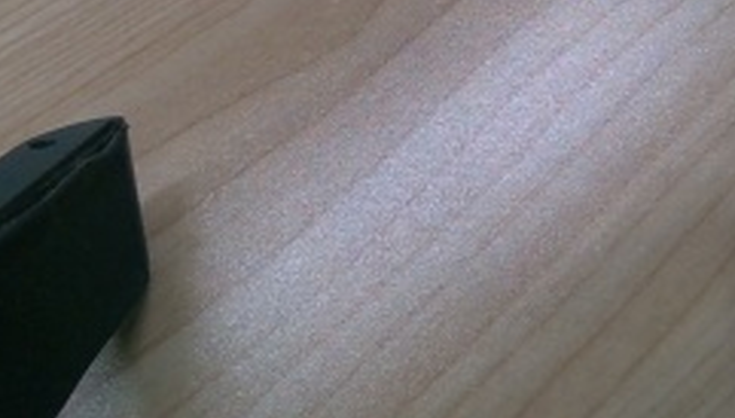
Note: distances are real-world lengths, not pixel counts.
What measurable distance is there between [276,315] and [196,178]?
0.082 ft

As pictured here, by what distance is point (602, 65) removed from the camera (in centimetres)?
10.5

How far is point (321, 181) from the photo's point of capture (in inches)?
4.04

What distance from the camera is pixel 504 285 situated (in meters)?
0.096

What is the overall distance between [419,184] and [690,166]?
0.139ft

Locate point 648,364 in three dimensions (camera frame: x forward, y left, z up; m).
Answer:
(0.091, -0.039, -0.022)

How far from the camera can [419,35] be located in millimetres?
109

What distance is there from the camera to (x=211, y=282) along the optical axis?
0.099 m

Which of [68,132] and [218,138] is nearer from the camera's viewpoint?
[68,132]

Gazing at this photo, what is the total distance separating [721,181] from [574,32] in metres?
0.034

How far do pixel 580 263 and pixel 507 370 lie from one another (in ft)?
0.062

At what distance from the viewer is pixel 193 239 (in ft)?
0.332

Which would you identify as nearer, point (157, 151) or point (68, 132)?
point (68, 132)

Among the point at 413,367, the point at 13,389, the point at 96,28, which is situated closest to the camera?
the point at 13,389

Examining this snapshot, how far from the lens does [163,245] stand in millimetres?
101

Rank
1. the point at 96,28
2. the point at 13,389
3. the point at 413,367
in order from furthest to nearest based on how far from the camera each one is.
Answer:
the point at 96,28
the point at 413,367
the point at 13,389

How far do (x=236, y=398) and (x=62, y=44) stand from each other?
0.066 m

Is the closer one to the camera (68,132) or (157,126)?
(68,132)

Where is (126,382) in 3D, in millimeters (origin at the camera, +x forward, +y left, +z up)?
(96, 33, -24)

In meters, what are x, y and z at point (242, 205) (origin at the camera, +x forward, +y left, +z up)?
(0.102, 0.019, 0.001)

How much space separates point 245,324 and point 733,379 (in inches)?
2.69

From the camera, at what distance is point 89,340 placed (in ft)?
0.256

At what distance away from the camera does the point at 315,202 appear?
0.102m
